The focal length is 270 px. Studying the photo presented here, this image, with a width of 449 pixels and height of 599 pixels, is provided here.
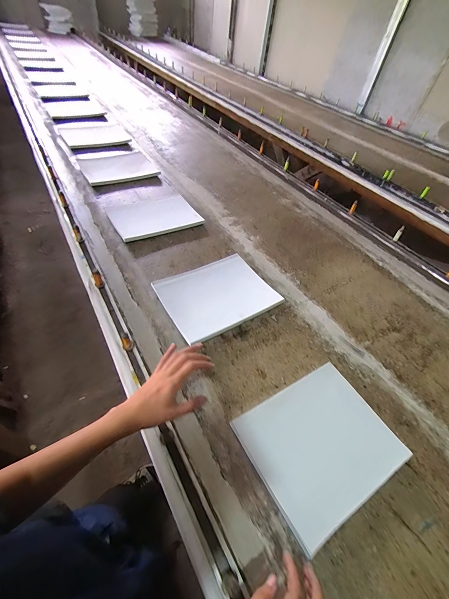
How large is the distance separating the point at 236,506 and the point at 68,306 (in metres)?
1.527

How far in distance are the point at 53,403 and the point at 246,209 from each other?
131.5 cm

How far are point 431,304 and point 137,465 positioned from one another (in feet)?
4.205

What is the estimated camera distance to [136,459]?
118.7 cm

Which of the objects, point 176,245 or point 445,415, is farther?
point 176,245

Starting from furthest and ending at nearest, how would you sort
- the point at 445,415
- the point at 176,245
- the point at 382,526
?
the point at 176,245 > the point at 445,415 > the point at 382,526

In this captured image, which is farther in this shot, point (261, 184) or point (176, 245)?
point (261, 184)

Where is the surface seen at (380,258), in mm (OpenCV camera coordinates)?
(505, -132, 858)

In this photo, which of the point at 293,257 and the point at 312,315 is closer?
the point at 312,315

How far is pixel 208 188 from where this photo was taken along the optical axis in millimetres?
1041

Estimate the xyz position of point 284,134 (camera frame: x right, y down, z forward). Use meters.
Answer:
(0.358, -0.981, 1.575)

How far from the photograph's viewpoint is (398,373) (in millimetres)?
584

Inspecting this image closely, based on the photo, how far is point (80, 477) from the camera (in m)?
1.120

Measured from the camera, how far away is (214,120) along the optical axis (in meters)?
1.610

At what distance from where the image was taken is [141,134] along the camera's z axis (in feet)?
4.442

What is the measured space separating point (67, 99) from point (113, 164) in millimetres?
899

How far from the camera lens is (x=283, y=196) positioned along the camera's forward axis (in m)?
1.058

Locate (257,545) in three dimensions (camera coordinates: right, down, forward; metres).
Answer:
(0.047, 0.353, 0.380)

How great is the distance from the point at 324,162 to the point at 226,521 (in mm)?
1515

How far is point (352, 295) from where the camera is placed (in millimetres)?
735

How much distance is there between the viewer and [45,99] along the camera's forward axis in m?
1.591

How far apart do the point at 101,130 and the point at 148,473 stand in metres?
1.662

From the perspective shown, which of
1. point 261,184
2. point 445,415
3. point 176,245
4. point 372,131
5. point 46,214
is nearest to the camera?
point 445,415
